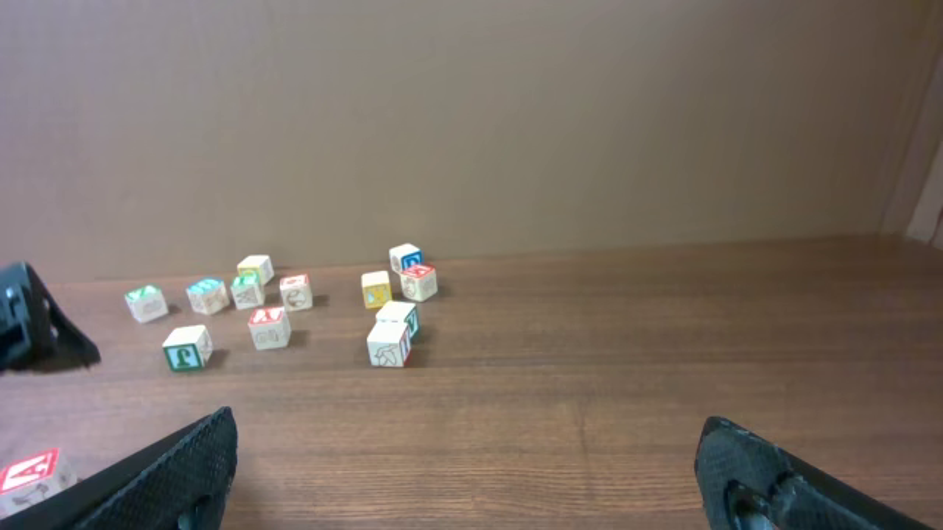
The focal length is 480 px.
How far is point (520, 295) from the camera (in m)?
0.530
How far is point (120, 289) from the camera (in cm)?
63.0
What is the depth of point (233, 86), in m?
0.552
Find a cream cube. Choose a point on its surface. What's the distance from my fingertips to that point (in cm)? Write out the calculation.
Where the fingertips would meet: at (466, 439), depth ≈ 9.5 cm
Cream cube: at (145, 301), depth ≈ 54.0 cm
Ahead = object depth - fingertip depth = 54.0 - 9.5 = 44.5 cm
Right of the fingertips ≈ -36.6 cm
Down from the fingertips ≈ 0.8 cm
Straight-line distance = √(ahead² + right² + down²) = √(44.5² + (-36.6)² + 0.8²) = 57.6 cm
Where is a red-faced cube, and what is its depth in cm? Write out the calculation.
Position in the image: (417, 278)
Edge pixels: (416, 266), (421, 301)
Size in pixels = √((421 - 416)² + (301 - 266)²) = 35 px
True size ≈ 3.9 cm
Distance from the camera = focal length · true size / size in pixels = 480 · 3.9 / 35 = 53.5 cm
